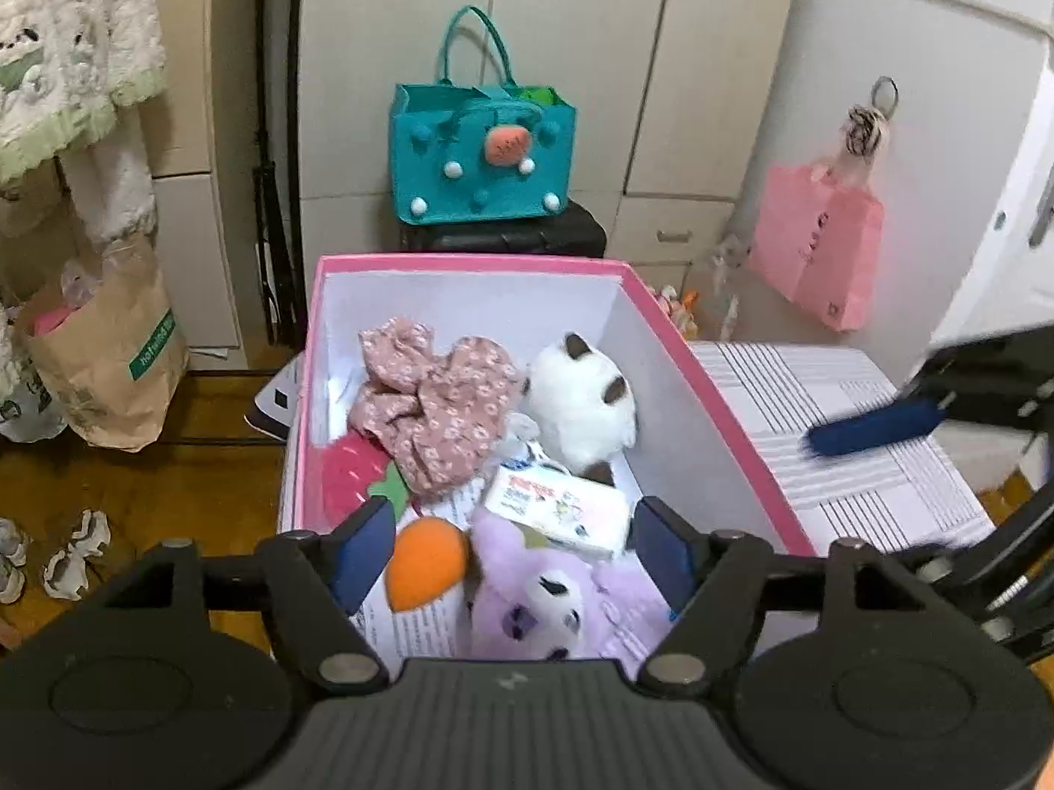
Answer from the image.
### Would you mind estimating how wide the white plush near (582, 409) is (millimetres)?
Somewhere near 80 mm.

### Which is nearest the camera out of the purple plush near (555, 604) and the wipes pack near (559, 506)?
Looks like the purple plush.

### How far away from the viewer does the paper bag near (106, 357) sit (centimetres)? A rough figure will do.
That's 75 cm.

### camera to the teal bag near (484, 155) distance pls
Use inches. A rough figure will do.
Depth: 32 in.

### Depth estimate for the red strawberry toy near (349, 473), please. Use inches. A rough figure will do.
Close to 11 in.

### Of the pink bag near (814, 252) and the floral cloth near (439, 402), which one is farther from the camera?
The pink bag, it's more distant.

